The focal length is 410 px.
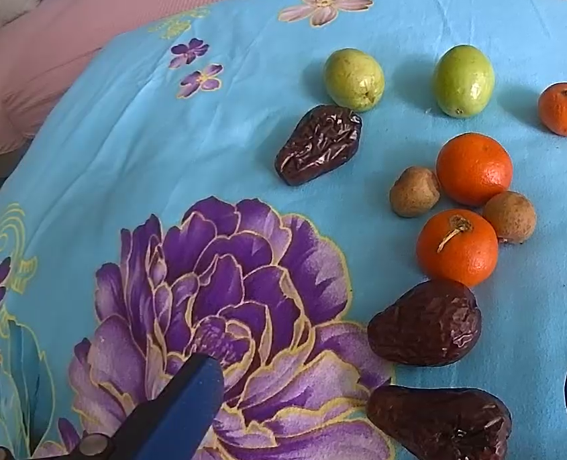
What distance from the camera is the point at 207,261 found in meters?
0.214

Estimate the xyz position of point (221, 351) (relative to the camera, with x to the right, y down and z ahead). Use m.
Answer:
(-0.031, 0.056, 0.186)

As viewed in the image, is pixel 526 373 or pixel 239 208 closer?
pixel 526 373

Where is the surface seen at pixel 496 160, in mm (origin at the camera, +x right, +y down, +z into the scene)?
(100, -34, 176)

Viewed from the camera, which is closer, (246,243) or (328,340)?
(328,340)

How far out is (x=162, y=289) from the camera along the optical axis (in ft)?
0.702

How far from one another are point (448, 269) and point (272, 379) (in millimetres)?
89

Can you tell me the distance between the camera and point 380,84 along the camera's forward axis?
24.4 centimetres

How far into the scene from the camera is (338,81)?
0.806 ft

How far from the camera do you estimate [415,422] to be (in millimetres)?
127

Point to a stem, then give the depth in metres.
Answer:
(461, 223), 0.160 metres

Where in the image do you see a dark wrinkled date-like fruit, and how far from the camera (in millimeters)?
(441,428), 120 millimeters

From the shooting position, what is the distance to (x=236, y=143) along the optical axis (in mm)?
268

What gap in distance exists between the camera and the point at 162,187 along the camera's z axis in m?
0.260

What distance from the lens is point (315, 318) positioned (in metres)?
0.181

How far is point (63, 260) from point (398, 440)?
0.228 metres

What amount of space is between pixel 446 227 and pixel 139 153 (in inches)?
8.81

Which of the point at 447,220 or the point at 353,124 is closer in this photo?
the point at 447,220

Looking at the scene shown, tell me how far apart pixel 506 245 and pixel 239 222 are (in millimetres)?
139
